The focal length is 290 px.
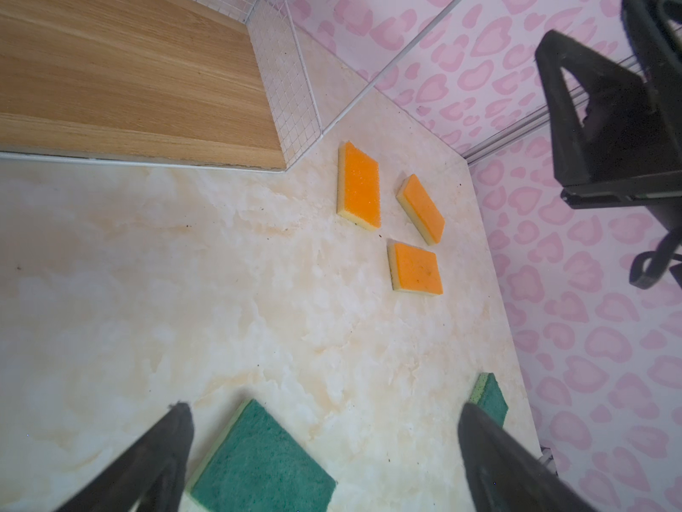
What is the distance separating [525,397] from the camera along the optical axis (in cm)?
67.7

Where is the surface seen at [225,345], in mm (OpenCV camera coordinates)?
(-104, 75, 248)

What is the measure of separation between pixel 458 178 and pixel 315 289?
596mm

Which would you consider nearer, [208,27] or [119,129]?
[119,129]

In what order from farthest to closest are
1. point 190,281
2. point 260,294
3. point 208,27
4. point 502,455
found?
1. point 208,27
2. point 260,294
3. point 190,281
4. point 502,455

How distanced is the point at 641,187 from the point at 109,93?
1.213ft

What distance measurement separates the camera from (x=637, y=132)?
0.19 m

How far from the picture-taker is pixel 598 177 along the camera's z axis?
182 millimetres

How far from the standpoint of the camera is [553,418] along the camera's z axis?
2.297 feet

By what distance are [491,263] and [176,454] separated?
0.82 meters

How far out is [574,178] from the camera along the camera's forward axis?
7.35 inches

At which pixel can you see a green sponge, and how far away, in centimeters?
(261, 465), 22.5 centimeters

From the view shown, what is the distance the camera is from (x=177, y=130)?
0.26m

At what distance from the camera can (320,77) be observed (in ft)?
1.54

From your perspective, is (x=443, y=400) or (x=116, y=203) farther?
(x=443, y=400)

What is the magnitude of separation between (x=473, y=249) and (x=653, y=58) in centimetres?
61.1

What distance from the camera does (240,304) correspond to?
0.877ft

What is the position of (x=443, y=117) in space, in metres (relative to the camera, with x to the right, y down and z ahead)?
(0.258, -0.331, 0.753)
